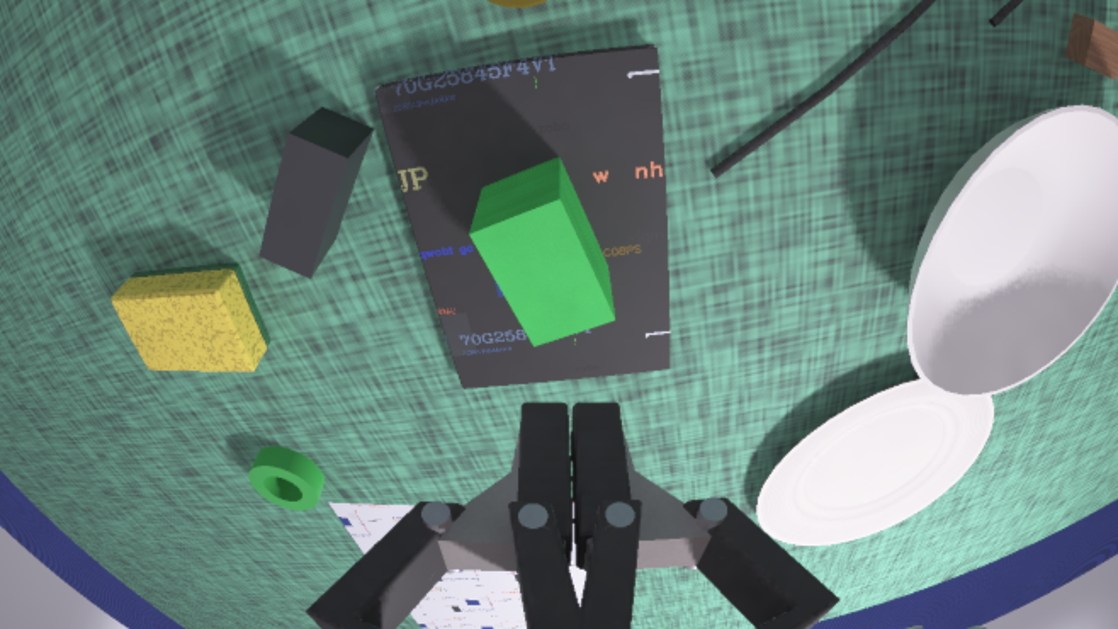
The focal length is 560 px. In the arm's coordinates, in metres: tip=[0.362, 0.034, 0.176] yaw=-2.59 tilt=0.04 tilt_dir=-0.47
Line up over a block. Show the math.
Block: at (544, 252)
Spot straight below the gripper: (562, 149)
Error right in the image ≈ -0.006 m
Error up in the image ≈ -0.025 m
Image right, in the arm's axes = (cos(yaw), sin(yaw)) = (cos(-2.59), sin(-2.59)) = (-0.852, -0.524)
Image up, in the arm's axes = (-sin(yaw), cos(yaw)) = (0.524, -0.852)
Move = error right × image right + error up × image up = -0.006 × (-0.852, -0.524) + (-0.025) × (0.524, -0.852) = (-0.008, 0.024) m
Goal = tip + move = (0.362, 0.034) + (-0.008, 0.024) = (0.354, 0.058) m
Distance to move = √((-0.008)² + 0.024²) = 0.025 m
Already lined up (within 0.02 m)? 0.025 ≥ 0.02, so no
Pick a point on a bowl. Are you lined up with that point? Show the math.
Bowl: at (1023, 250)
Spot straight below the gripper: (562, 149)
Error right in the image ≈ 0.290 m
Error up in the image ≈ -0.041 m
Image right, in the arm's axes = (cos(yaw), sin(yaw)) = (cos(-2.59), sin(-2.59)) = (-0.852, -0.524)
Image up, in the arm's axes = (-sin(yaw), cos(yaw)) = (0.524, -0.852)
Move = error right × image right + error up × image up = 0.290 × (-0.852, -0.524) + (-0.041) × (0.524, -0.852) = (-0.269, -0.117) m
Goal = tip + move = (0.362, 0.034) + (-0.269, -0.117) = (0.093, -0.083) m
Distance to move = √((-0.269)² + (-0.117)²) = 0.293 m
Lined up (within 0.02 m)? 0.293 ≥ 0.02, so no
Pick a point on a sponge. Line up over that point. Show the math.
Sponge: at (192, 318)
Spot straight below the gripper: (562, 149)
Error right in the image ≈ -0.199 m
Error up in the image ≈ -0.081 m
Image right, in the arm's axes = (cos(yaw), sin(yaw)) = (cos(-2.59), sin(-2.59)) = (-0.852, -0.524)
Image up, in the arm's axes = (-sin(yaw), cos(yaw)) = (0.524, -0.852)
Move = error right × image right + error up × image up = -0.199 × (-0.852, -0.524) + (-0.081) × (0.524, -0.852) = (0.127, 0.173) m
Goal = tip + move = (0.362, 0.034) + (0.127, 0.173) = (0.489, 0.207) m
Distance to move = √(0.127² + 0.173²) = 0.215 m
Already lined up (within 0.02 m)? 0.215 ≥ 0.02, so no
